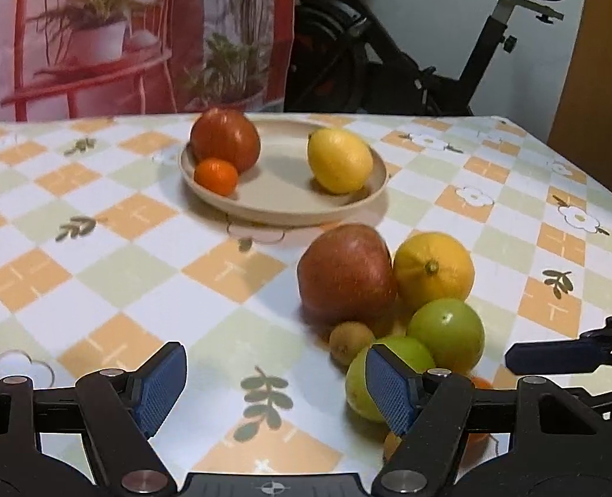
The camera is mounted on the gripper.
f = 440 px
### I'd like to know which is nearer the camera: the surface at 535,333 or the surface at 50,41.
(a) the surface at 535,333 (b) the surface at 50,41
a

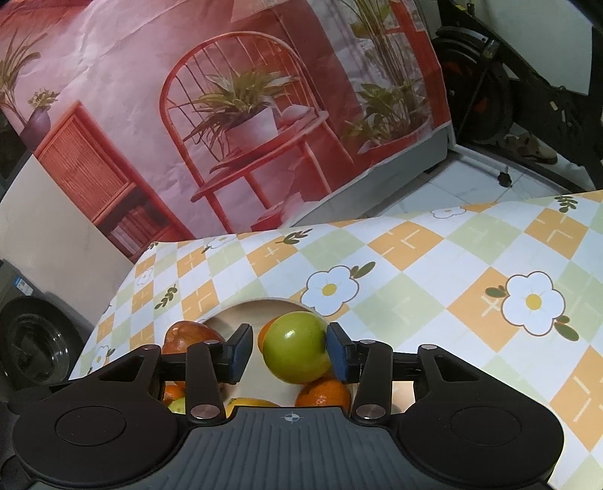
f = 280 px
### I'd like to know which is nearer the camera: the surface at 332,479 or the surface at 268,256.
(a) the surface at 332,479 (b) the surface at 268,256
a

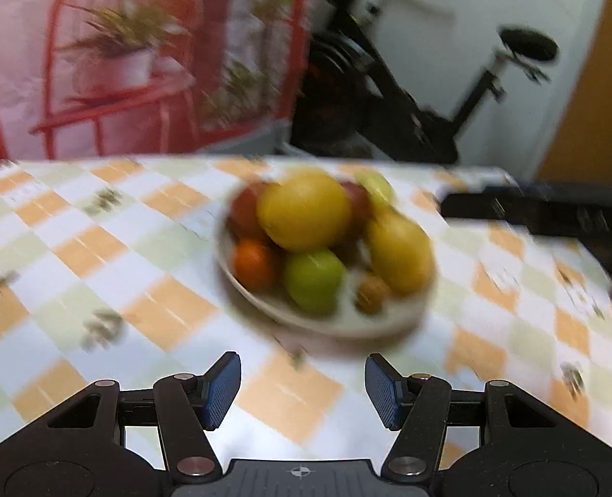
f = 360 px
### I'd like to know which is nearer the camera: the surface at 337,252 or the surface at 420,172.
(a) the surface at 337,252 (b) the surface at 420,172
a

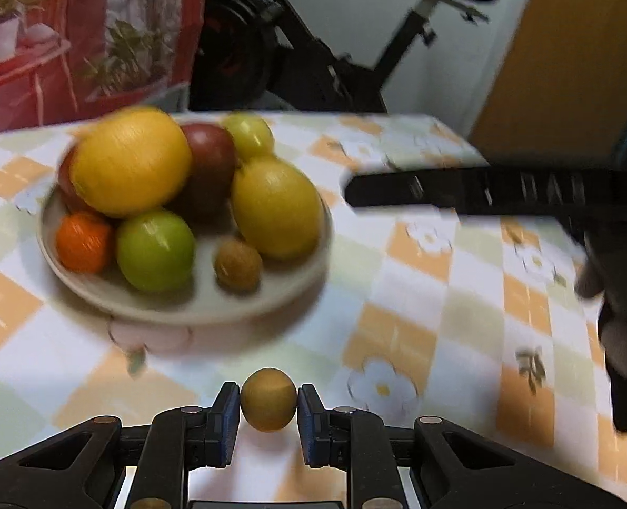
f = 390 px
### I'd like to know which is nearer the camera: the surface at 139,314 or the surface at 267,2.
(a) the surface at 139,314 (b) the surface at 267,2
a

